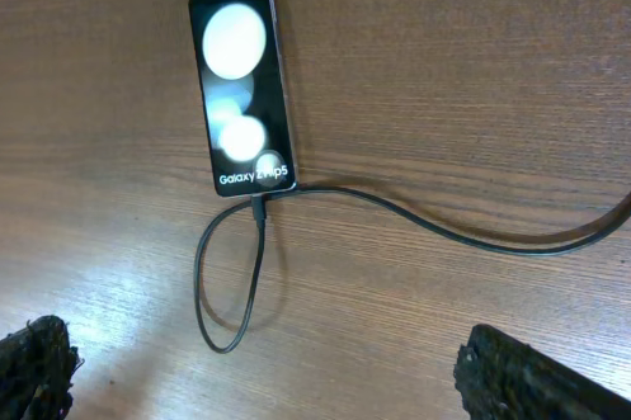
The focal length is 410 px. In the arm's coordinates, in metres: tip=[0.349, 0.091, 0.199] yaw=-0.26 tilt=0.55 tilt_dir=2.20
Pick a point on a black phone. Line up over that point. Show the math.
Black phone: pixel (232, 15)
Going straight down, the gripper lands at: (401, 217)
Offset right in the picture ≈ -0.127 m
Offset up in the picture ≈ 0.146 m
Picture right, in the arm's axes = (cos(yaw), sin(yaw)) = (cos(-0.26), sin(-0.26)) = (0.966, -0.257)
Picture up, in the arm's axes = (-sin(yaw), cos(yaw)) = (0.257, 0.966)
Move = offset right × picture right + offset up × picture up = -0.127 × (0.966, -0.257) + 0.146 × (0.257, 0.966) = (-0.085, 0.174) m
Goal = tip + move = (0.349, 0.091) + (-0.085, 0.174) = (0.264, 0.265) m
Distance to move = √((-0.085)² + 0.174²) = 0.194 m
Lined up before moving (within 0.02 m)? 0.194 ≥ 0.02, so no
